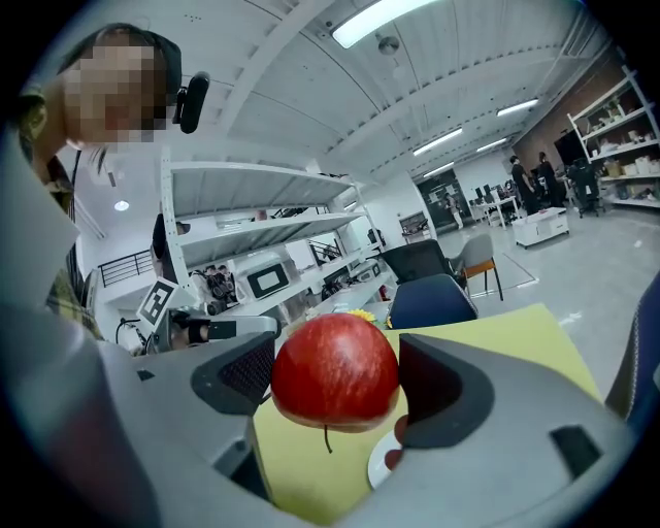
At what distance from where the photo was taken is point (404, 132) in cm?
252.8

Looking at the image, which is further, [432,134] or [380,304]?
[432,134]

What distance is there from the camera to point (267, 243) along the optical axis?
4.712 ft

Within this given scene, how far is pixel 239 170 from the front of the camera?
81.4cm

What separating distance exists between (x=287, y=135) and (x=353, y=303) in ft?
7.708

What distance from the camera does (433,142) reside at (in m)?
2.456

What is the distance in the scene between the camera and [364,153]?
300.1 cm

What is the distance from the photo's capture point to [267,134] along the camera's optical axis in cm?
164.7

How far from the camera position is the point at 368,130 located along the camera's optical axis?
81.82 inches

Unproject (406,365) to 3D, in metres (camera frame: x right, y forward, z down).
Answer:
(0.039, 0.071, 0.059)

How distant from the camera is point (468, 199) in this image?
3967 millimetres

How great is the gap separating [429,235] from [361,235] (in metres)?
2.388

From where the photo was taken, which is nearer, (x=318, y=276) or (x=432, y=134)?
(x=318, y=276)

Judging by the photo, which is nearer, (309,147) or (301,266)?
(309,147)

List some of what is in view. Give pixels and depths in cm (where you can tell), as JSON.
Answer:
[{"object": "apple", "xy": [335, 370], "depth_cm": 6.1}, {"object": "plate", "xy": [382, 460]}]

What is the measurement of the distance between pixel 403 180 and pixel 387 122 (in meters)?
2.903

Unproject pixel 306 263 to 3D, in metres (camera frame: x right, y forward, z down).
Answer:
(-0.814, 4.443, 0.135)

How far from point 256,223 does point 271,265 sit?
0.880ft
